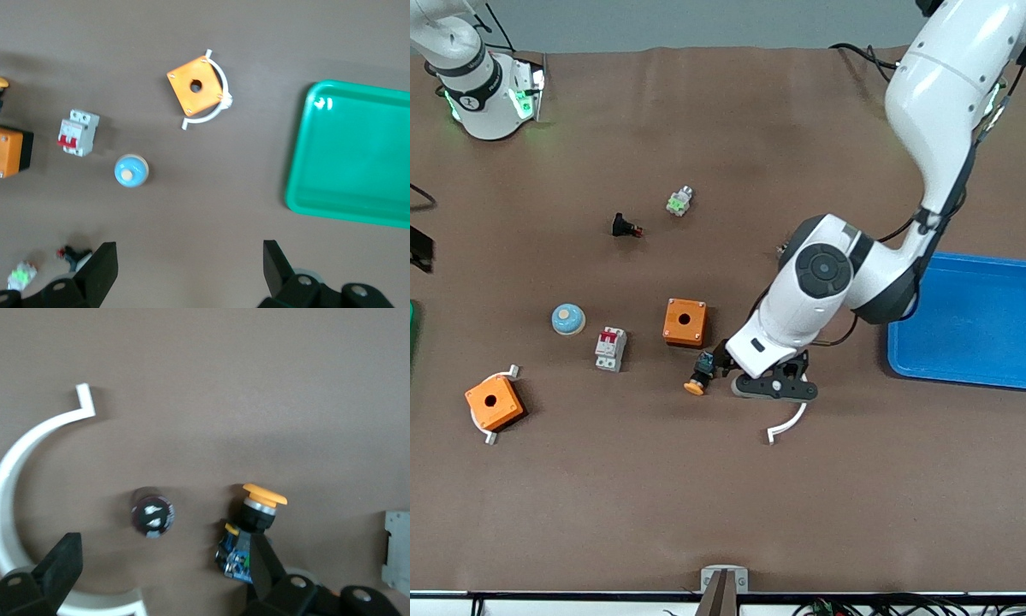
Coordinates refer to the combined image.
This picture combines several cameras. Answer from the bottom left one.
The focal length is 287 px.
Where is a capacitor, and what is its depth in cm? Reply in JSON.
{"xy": [153, 516], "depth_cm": 19.8}
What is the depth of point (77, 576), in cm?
14.4
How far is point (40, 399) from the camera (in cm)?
22.6
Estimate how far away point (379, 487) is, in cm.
29.3
